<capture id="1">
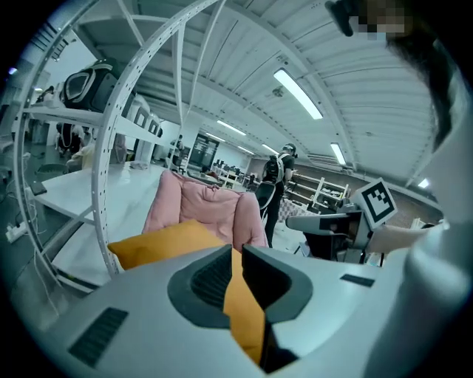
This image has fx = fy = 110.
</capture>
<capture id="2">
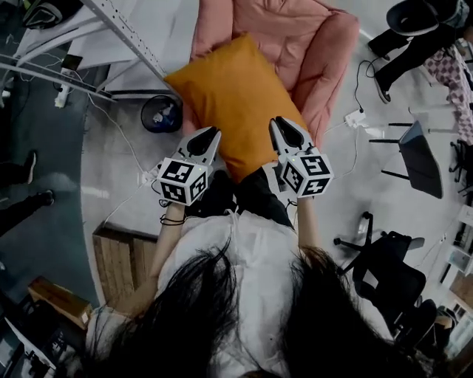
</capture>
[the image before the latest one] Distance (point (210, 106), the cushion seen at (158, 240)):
4.466m
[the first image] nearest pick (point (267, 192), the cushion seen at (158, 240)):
The cushion seen at (158, 240)
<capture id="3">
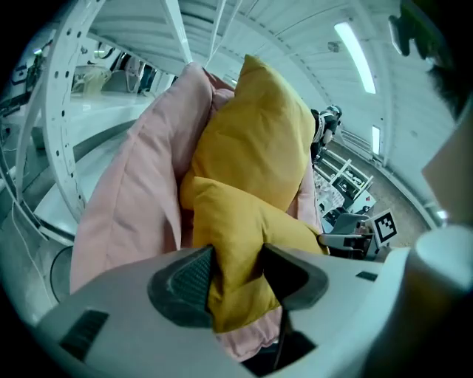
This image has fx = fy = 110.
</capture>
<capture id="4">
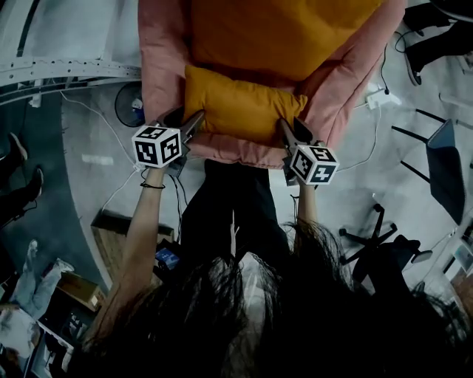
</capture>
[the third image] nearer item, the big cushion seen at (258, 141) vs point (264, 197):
The big cushion seen at (258, 141)
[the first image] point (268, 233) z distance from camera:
1.712m
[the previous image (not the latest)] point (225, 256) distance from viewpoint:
0.082m
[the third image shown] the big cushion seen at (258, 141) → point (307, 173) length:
0.322m
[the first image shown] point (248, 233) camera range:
0.640m
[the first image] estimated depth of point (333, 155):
3.163m
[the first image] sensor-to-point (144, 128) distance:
0.691m
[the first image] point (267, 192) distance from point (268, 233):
0.678m
